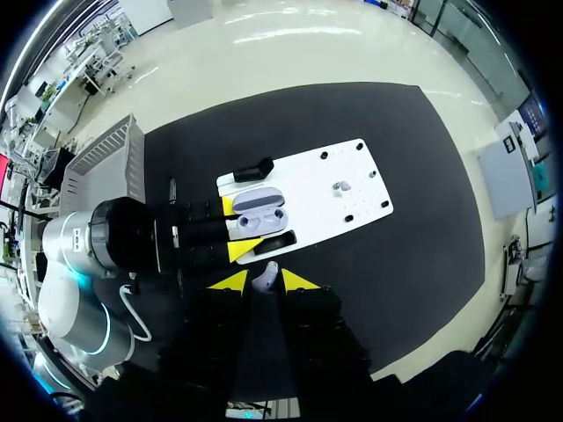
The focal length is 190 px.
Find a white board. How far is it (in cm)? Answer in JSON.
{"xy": [318, 208], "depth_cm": 30.2}
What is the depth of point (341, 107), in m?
0.355
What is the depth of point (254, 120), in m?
0.355
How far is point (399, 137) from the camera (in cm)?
33.4
